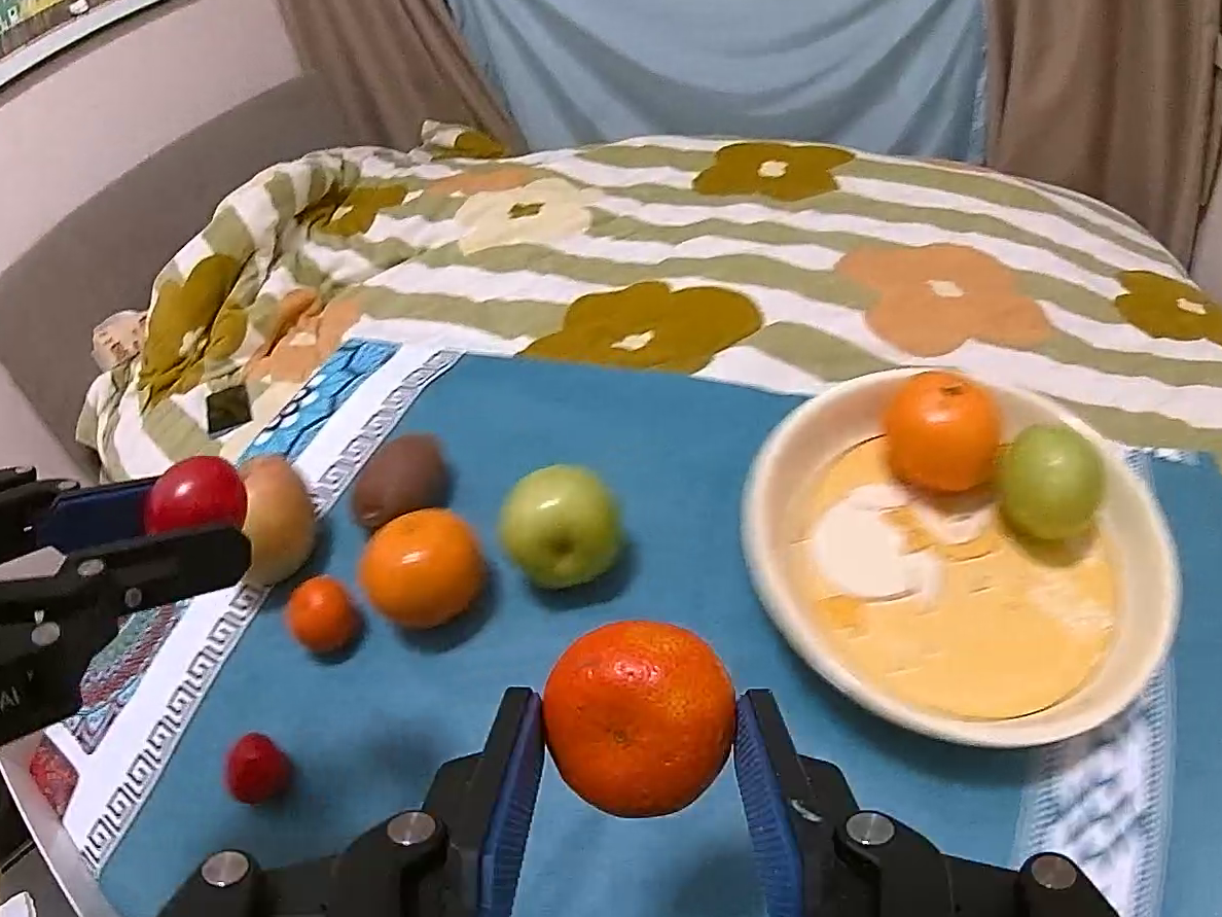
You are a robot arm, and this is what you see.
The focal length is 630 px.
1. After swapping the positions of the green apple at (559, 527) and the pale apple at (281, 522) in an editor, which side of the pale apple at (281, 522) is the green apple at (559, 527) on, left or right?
left
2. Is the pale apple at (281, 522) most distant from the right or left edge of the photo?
right
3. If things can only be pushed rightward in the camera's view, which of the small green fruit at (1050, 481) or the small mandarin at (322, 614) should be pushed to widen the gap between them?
the small green fruit
